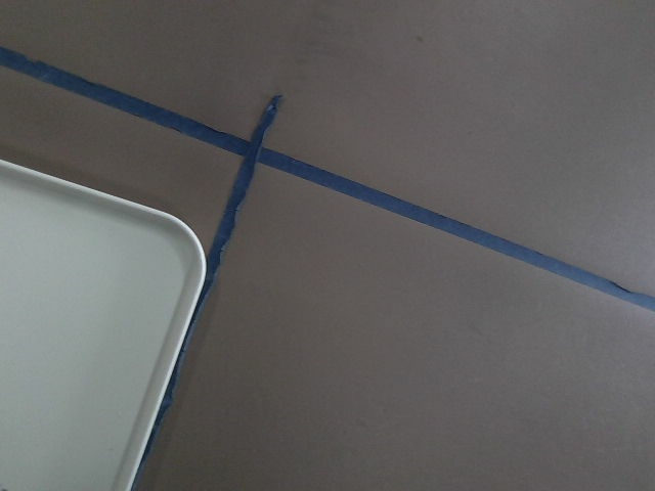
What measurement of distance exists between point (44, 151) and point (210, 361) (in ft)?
0.517

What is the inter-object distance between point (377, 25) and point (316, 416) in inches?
10.33

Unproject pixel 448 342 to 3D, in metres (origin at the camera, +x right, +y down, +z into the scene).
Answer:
(0.085, 0.066, 0.336)

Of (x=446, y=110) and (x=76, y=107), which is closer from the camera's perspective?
(x=76, y=107)

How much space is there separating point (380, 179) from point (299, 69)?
8.8cm

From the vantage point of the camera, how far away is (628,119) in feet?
1.179

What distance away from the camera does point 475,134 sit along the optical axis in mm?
332

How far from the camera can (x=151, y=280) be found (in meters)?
0.288

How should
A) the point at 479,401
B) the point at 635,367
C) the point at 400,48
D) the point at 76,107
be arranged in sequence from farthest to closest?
1. the point at 635,367
2. the point at 479,401
3. the point at 400,48
4. the point at 76,107

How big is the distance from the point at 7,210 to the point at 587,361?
1.334 ft

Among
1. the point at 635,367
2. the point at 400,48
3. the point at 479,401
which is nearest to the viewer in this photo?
the point at 400,48

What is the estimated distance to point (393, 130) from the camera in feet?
1.046

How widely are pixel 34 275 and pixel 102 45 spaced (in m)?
0.140

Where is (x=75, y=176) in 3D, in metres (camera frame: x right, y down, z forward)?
(-0.148, -0.042, 0.278)

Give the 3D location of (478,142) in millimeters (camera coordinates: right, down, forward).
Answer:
(105, -74, 333)

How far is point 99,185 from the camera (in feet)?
0.921

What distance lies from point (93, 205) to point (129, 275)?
0.151ft

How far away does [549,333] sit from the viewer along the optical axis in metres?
0.354

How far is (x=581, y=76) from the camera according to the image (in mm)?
348

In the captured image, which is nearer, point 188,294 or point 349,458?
point 188,294

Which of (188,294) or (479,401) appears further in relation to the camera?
(479,401)

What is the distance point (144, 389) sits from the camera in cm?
29.0

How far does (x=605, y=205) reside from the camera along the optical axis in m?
0.359
